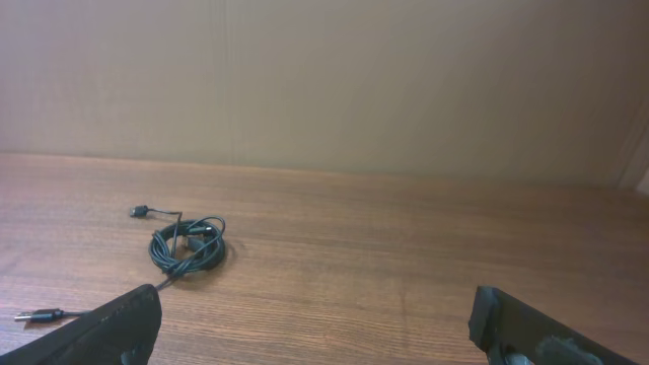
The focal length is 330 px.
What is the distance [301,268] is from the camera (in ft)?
1.253

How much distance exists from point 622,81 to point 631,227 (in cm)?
24.0

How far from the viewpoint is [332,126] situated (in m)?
0.608

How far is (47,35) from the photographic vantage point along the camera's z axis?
57.8 centimetres

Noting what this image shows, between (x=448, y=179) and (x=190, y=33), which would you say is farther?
(x=448, y=179)

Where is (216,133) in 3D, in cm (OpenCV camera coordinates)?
(-20.1, -9.4, 63.3)

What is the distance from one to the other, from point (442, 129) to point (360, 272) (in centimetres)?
34.1

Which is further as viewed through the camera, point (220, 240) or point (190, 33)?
point (190, 33)

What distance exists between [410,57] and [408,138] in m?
0.141

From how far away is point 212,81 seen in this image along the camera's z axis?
0.590 meters

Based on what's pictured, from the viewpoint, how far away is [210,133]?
633mm

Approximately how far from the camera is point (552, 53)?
525 mm

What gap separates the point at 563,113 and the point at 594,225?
0.201 meters

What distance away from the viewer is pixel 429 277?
0.374 metres

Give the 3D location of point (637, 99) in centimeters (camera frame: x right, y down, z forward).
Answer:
(52.7, -13.7, 54.3)

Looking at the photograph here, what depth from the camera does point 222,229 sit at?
429mm

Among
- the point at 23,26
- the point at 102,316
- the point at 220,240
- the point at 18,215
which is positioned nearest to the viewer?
the point at 102,316

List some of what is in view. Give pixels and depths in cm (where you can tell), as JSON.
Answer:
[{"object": "coil", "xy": [188, 248]}, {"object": "plain tan wall", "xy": [325, 82], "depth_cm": 57.6}]
